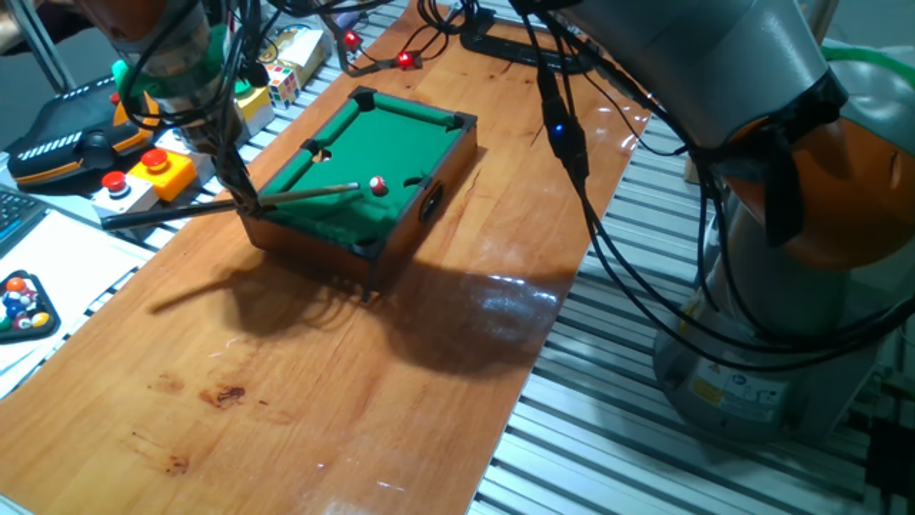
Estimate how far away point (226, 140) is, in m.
0.798
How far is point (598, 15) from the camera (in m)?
0.494
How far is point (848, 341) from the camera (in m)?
0.670
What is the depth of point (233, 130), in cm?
80.2
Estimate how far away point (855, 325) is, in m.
0.663
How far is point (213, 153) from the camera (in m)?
0.801
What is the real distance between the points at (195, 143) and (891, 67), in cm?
72.1
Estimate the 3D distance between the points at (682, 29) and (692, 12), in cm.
1.3
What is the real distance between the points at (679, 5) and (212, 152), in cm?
56.4
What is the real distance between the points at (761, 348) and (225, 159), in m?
0.650
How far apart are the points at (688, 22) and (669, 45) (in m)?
0.021
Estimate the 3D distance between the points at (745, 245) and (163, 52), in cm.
63.3
